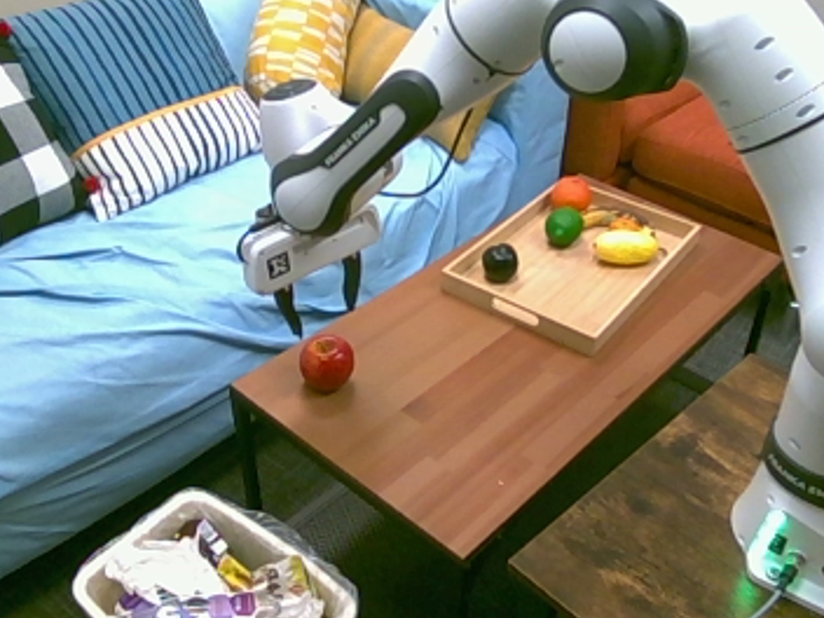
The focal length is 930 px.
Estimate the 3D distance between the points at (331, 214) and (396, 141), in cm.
12.3
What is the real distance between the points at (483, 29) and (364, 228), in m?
0.434
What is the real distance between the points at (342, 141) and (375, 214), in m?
0.287
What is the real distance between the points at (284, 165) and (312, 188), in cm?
4.7
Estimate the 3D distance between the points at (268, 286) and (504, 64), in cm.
45.8
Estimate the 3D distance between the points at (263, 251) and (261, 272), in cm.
2.9
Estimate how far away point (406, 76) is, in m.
0.918
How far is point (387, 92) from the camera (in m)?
0.928
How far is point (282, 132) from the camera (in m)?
1.099
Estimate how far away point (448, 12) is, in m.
0.904
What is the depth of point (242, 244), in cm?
116.1
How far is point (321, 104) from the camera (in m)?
1.092
